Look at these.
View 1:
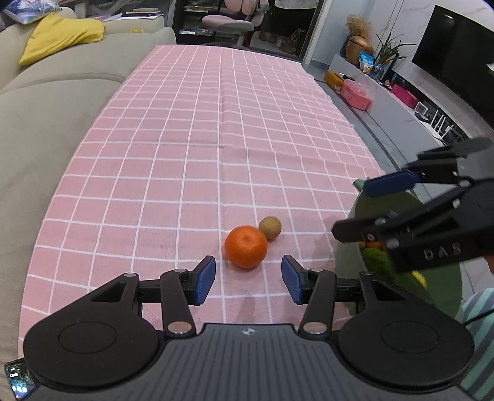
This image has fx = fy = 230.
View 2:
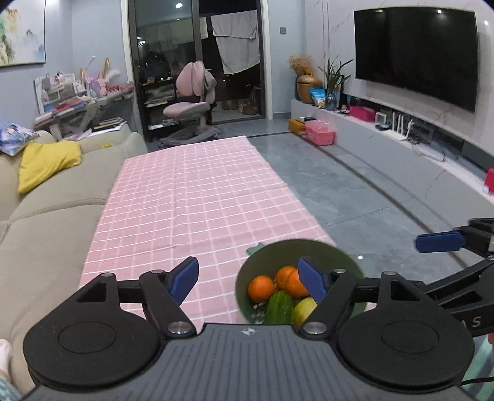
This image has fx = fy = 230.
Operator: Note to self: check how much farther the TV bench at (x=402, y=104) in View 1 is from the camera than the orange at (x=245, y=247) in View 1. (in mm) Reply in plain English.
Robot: Approximately 1182 mm.
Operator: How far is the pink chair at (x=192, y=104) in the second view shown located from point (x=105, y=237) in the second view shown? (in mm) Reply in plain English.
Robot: Around 1831 mm.
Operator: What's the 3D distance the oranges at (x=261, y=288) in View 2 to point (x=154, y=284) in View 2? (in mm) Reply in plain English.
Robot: About 266 mm.
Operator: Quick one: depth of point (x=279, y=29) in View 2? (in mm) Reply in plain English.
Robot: It's roughly 2276 mm from the lens.
